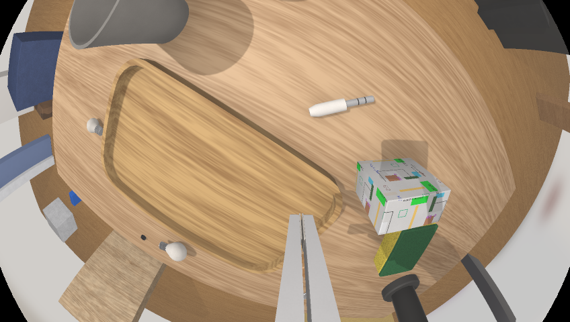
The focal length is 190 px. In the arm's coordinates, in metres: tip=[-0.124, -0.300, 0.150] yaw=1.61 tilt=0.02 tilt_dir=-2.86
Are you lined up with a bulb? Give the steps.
Bulb: pixel (174, 250)
Where the gripper would land: (296, 164)
Offset right in the image ≈ -0.173 m
Offset up in the image ≈ -0.140 m
Image right, in the arm's axes = (cos(yaw), sin(yaw)) = (cos(1.61), sin(1.61)) = (-0.039, 0.999)
Image up, in the arm's axes = (-sin(yaw), cos(yaw)) = (-0.999, -0.039)
Move = offset right × image right + offset up × image up = -0.173 × (-0.039, 0.999) + (-0.140) × (-0.999, -0.039) = (0.147, -0.167) m
Goal = tip + move = (-0.124, -0.300) + (0.147, -0.167) = (0.023, -0.467) m
Length of the move = √(0.147² + (-0.167)²) = 0.222 m
Lined up (within 0.02 m)? 0.222 ≥ 0.02, so no
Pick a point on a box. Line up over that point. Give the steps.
Box: pixel (399, 194)
Where the gripper would land: (296, 164)
Offset right in the image ≈ 0.078 m
Offset up in the image ≈ 0.007 m (measured in the arm's xy plane; from this camera angle, the point appears below the landing spot)
Image right, in the arm's axes = (cos(yaw), sin(yaw)) = (cos(1.61), sin(1.61)) = (-0.039, 0.999)
Image up, in the arm's axes = (-sin(yaw), cos(yaw)) = (-0.999, -0.039)
Move = offset right × image right + offset up × image up = 0.078 × (-0.039, 0.999) + 0.007 × (-0.999, -0.039) = (-0.010, 0.078) m
Goal = tip + move = (-0.124, -0.300) + (-0.010, 0.078) = (-0.134, -0.222) m
Length of the move = √((-0.010)² + 0.078²) = 0.079 m
Lined up to begin with (within 0.02 m)? 0.079 ≥ 0.02, so no
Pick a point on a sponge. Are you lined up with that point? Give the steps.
Sponge: pixel (402, 249)
Where the gripper would land: (296, 164)
Offset right in the image ≈ 0.149 m
Offset up in the image ≈ -0.104 m
Image right, in the arm's axes = (cos(yaw), sin(yaw)) = (cos(1.61), sin(1.61)) = (-0.039, 0.999)
Image up, in the arm's axes = (-sin(yaw), cos(yaw)) = (-0.999, -0.039)
Move = offset right × image right + offset up × image up = 0.149 × (-0.039, 0.999) + (-0.104) × (-0.999, -0.039) = (0.098, 0.153) m
Goal = tip + move = (-0.124, -0.300) + (0.098, 0.153) = (-0.026, -0.147) m
Length of the move = √(0.098² + 0.153²) = 0.182 m
Lined up (within 0.02 m)? 0.182 ≥ 0.02, so no
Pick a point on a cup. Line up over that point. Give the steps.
Cup: pixel (132, 28)
Where the gripper would land: (296, 164)
Offset right in the image ≈ -0.122 m
Offset up in the image ≈ 0.130 m
Image right, in the arm's axes = (cos(yaw), sin(yaw)) = (cos(1.61), sin(1.61)) = (-0.039, 0.999)
Image up, in the arm's axes = (-sin(yaw), cos(yaw)) = (-0.999, -0.039)
Move = offset right × image right + offset up × image up = -0.122 × (-0.039, 0.999) + 0.130 × (-0.999, -0.039) = (-0.125, -0.127) m
Goal = tip + move = (-0.124, -0.300) + (-0.125, -0.127) = (-0.249, -0.427) m
Length of the move = √((-0.125)² + (-0.127)²) = 0.178 m
Lined up to begin with (within 0.02 m)? 0.178 ≥ 0.02, so no
